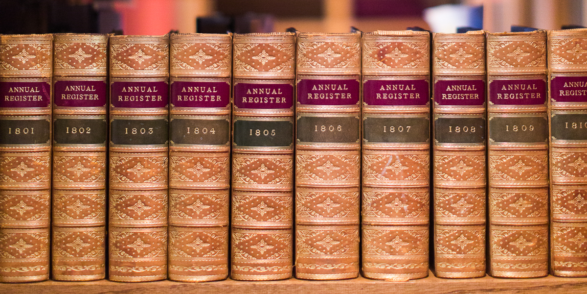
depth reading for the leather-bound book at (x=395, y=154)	0.55 m
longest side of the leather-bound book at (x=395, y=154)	0.22 m
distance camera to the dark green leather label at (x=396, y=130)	0.54 m
